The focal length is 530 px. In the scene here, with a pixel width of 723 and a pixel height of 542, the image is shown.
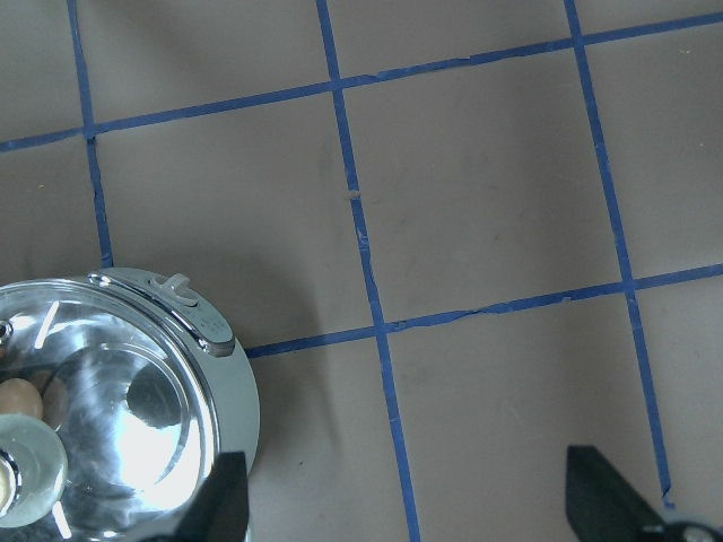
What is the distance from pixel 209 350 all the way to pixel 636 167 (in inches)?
16.45

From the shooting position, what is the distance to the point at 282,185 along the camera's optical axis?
0.501m

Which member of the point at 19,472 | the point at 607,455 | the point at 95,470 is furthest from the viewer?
the point at 607,455

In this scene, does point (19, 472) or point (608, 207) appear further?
point (608, 207)

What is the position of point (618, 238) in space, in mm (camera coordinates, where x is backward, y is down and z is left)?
(-493, -30, -239)

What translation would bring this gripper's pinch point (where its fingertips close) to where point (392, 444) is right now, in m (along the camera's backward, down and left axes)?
(-0.327, 0.103, -0.015)

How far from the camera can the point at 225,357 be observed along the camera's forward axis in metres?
0.409

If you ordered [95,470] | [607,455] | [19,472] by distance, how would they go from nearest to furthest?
[19,472]
[95,470]
[607,455]

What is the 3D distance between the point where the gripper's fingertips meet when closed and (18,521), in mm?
290

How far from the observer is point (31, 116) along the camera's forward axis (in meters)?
0.508

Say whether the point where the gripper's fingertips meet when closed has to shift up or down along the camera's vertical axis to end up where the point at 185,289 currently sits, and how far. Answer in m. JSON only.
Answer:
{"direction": "up", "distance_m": 0.043}

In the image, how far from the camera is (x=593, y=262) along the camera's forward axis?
493 millimetres

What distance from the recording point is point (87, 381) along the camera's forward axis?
0.454 metres

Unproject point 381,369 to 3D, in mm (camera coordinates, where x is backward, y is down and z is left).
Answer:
(-490, 92, -16)

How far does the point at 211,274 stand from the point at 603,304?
0.369m

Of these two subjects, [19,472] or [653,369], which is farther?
[653,369]

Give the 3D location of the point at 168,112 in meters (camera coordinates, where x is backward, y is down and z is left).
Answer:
(-0.506, -0.153, 0.188)

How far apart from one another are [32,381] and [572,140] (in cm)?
52.9

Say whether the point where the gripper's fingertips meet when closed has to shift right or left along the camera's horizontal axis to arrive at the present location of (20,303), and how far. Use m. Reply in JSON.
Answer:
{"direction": "left", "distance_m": 0.257}

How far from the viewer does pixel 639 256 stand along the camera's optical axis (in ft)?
1.615

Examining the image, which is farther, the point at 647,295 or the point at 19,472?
the point at 647,295

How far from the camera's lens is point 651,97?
0.499 metres

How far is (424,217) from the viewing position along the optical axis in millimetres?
497

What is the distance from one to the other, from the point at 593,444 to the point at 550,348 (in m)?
0.096

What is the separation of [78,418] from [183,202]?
21.3cm

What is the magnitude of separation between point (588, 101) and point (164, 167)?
1.344 feet

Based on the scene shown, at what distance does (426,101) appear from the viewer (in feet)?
1.650
